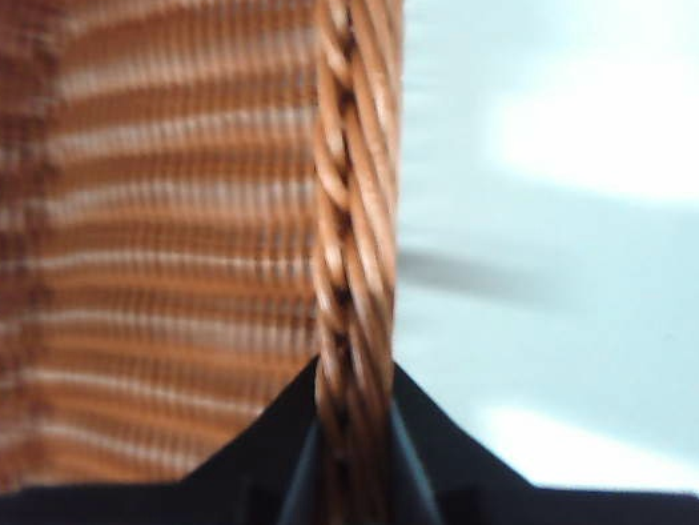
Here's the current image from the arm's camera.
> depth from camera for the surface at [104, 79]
Estimated at 228 mm.
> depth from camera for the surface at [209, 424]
Estimated at 208 mm.
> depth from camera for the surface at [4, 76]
Estimated at 228 mm.
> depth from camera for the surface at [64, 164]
Estimated at 237 mm.
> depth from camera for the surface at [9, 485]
Estimated at 233 mm.
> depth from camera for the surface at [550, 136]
Estimated at 184 mm.
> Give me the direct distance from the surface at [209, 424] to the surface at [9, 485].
About 91 mm, straight-line.
